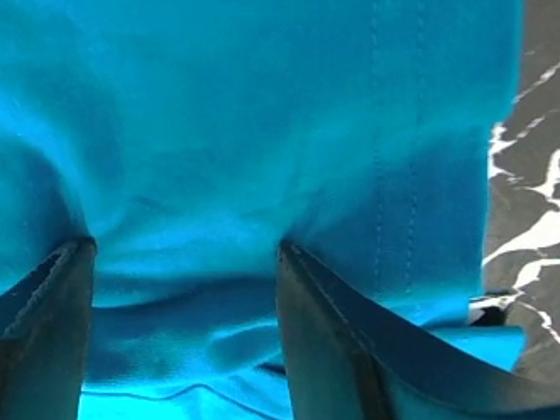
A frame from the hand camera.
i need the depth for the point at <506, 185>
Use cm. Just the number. 14.2
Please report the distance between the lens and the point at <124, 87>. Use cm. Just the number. 11.8
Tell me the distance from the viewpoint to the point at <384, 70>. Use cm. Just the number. 11.9
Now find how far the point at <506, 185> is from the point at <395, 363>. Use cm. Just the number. 7.0
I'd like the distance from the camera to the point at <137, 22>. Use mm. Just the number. 110
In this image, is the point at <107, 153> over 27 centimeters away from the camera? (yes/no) No.
